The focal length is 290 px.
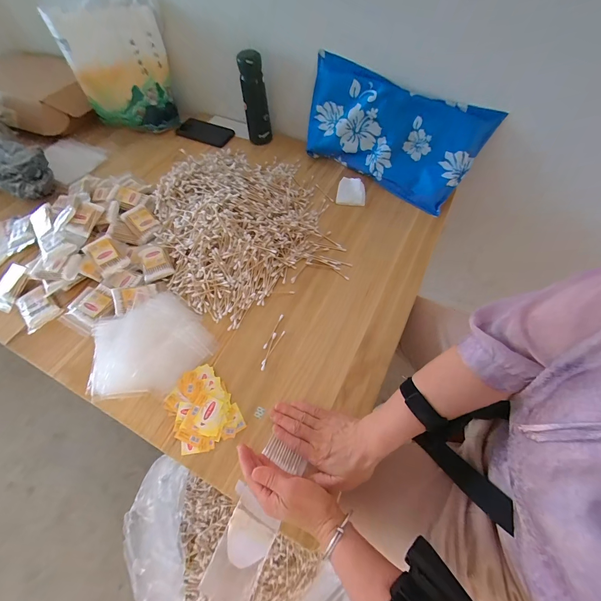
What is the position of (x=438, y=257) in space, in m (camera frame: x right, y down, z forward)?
(0.382, -0.120, 0.791)

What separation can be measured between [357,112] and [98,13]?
0.580m

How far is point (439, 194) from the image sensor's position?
0.561 metres

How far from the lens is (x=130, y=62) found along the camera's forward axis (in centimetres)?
65.1

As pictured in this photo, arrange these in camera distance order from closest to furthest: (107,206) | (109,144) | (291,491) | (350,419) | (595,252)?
(291,491) < (350,419) < (107,206) < (595,252) < (109,144)

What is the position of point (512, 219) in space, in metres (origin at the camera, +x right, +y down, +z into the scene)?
(0.491, -0.187, 0.662)

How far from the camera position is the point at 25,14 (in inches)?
32.73

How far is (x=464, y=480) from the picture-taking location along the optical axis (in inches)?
14.23

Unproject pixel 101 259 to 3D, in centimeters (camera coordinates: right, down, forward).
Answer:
(-37.3, -7.8, 53.6)

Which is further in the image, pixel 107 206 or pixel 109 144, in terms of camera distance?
pixel 109 144

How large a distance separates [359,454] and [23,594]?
103.8 cm

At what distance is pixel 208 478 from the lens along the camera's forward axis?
0.403 metres

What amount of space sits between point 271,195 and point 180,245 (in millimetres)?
214

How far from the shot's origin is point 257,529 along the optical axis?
373mm

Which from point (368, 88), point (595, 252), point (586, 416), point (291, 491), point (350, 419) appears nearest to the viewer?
point (586, 416)

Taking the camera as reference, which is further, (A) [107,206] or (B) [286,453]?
(A) [107,206]

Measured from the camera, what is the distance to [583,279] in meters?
0.253

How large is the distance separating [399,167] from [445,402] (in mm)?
459

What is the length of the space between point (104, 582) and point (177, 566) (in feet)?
0.971

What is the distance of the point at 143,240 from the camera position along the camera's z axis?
1.911ft

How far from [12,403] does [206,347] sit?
899 millimetres

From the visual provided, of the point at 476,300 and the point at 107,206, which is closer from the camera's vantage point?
the point at 107,206

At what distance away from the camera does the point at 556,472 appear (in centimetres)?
22.3
